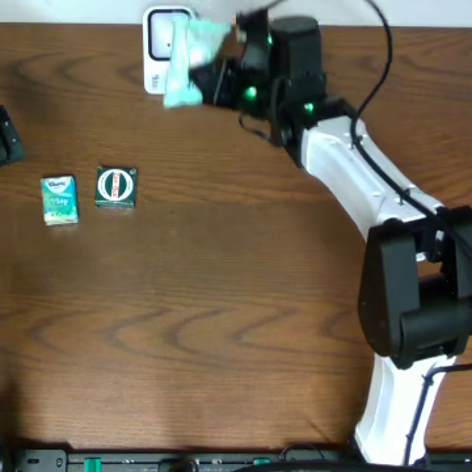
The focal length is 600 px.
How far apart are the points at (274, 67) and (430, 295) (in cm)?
32.7
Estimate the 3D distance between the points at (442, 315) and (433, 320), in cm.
0.9
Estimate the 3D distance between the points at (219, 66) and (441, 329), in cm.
42.5
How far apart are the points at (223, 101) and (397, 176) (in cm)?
29.1
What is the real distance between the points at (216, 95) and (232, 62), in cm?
4.6
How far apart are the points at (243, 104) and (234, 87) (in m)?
0.026
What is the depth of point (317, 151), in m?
0.633
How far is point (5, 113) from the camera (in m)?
0.693
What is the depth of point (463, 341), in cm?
53.2
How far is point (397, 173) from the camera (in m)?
0.566
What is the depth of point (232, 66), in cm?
77.5
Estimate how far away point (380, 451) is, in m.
0.650
